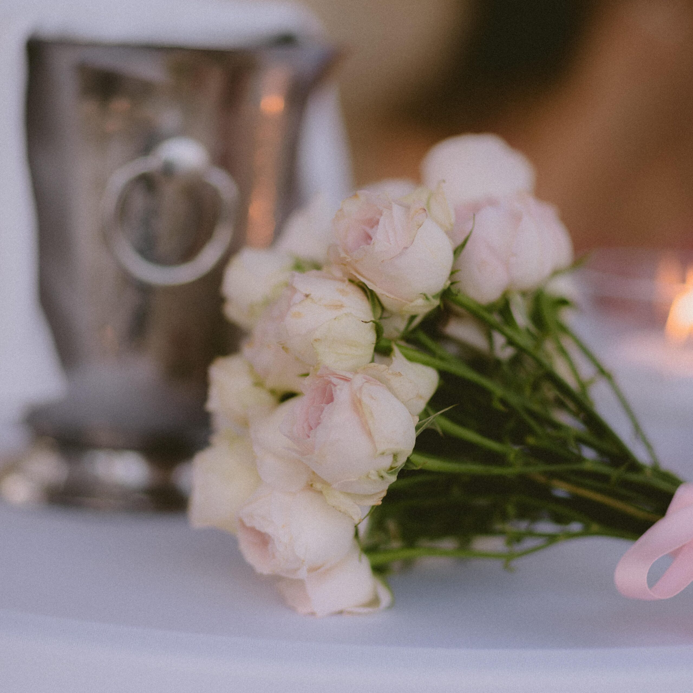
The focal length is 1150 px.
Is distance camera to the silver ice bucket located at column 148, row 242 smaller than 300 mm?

No

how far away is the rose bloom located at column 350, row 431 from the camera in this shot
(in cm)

Around 36.8 cm

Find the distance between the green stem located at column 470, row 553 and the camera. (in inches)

Around 16.9 in

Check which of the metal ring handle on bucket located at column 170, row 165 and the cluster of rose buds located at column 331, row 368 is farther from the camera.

The metal ring handle on bucket

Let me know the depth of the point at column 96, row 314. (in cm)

Around 59.3 cm

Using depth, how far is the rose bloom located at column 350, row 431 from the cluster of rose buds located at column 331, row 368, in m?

Around 0.027 m

